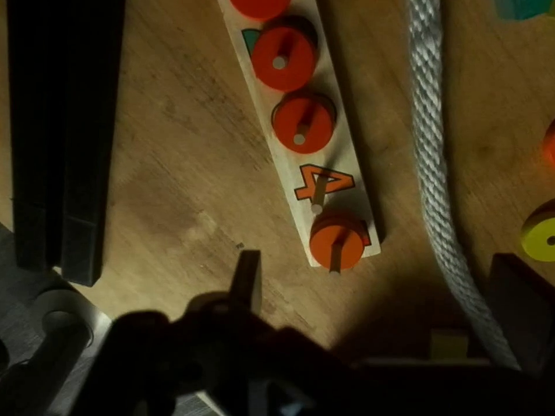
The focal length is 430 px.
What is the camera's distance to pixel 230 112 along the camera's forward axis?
0.917 feet

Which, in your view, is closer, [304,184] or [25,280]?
[304,184]

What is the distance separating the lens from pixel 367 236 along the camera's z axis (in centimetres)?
29.2

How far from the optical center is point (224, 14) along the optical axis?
0.771 ft

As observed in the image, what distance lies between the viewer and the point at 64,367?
132.1 cm

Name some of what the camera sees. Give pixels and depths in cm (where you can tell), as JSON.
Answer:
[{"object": "rope", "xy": [428, 121]}, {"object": "wooden peg board", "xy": [288, 167], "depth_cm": 27.8}, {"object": "orange circle", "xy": [336, 245], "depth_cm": 27.4}]

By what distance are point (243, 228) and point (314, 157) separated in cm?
8.2

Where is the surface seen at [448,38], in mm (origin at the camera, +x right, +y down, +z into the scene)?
(99, -98, 242)

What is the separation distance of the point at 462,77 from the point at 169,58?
179 millimetres

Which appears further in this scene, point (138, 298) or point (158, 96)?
point (138, 298)

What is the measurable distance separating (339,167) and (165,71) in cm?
12.6

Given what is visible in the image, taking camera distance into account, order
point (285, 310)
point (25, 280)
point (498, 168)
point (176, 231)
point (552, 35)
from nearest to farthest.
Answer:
point (552, 35) < point (498, 168) < point (176, 231) < point (285, 310) < point (25, 280)

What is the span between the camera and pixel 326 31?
0.820ft

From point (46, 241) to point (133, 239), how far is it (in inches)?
2.43

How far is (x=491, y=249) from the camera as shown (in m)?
0.298

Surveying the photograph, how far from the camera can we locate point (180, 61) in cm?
27.0

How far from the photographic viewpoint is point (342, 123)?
260 millimetres

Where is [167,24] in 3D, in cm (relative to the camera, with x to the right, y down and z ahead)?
(-6.6, -11.1, 26.1)
